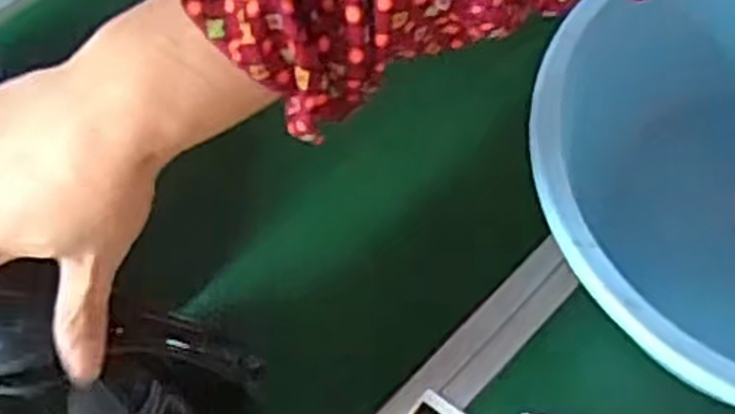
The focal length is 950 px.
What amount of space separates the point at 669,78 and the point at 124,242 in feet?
1.587

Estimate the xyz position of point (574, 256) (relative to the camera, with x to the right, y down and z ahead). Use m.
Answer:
(0.123, 0.029, 0.553)

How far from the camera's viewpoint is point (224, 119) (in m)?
0.392

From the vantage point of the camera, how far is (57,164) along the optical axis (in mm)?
400

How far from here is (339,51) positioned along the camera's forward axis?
357mm

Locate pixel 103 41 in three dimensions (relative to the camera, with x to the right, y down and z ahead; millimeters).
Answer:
(-106, -68, 400)

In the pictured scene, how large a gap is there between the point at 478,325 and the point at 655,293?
0.132 m

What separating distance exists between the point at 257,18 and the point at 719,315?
46.7 cm

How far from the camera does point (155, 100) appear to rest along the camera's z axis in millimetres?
386

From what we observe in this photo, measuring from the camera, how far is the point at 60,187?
0.402 m

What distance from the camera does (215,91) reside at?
1.257 feet

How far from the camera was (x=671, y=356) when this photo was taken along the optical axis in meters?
0.527

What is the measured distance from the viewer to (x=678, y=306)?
672 millimetres

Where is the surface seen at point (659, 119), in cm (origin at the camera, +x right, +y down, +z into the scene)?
(23.9, -7.2, 75.3)

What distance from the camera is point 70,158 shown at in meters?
0.398
